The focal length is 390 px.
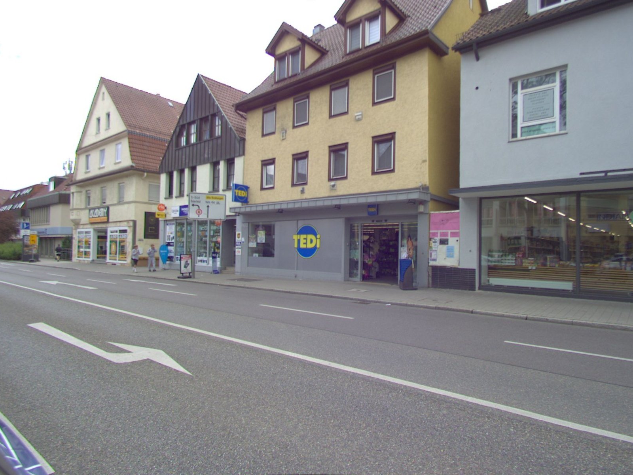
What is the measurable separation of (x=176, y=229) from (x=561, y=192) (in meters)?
21.4

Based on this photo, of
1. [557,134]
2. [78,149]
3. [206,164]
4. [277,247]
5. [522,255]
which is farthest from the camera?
[78,149]

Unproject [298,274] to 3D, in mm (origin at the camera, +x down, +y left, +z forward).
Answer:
(1637, 815, 18018)

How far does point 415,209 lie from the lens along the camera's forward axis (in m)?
14.2

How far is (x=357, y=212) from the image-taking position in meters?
15.9

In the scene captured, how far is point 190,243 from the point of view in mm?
24756

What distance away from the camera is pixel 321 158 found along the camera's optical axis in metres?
17.4

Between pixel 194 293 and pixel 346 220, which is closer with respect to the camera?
pixel 194 293

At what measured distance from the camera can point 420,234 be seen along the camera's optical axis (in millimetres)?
14143

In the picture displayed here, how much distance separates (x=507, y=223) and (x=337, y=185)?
6.82 metres

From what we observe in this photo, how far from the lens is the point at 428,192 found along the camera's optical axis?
1369 centimetres

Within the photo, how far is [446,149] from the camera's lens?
15.4m

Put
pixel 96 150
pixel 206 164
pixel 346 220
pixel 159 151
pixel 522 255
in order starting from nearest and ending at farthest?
pixel 522 255 < pixel 346 220 < pixel 206 164 < pixel 159 151 < pixel 96 150

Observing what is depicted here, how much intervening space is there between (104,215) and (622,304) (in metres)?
33.6

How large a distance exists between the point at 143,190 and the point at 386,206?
2154 centimetres

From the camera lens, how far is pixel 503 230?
14.9 metres

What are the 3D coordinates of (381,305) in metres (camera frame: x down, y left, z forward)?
(1.83, -1.81, 11.01)

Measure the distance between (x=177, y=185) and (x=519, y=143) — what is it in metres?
20.2

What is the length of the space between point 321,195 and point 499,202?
707cm

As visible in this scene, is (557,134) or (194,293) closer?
(557,134)

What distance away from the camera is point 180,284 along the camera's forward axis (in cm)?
1753

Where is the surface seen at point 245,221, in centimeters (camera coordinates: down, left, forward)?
(-79, 371, 2057)
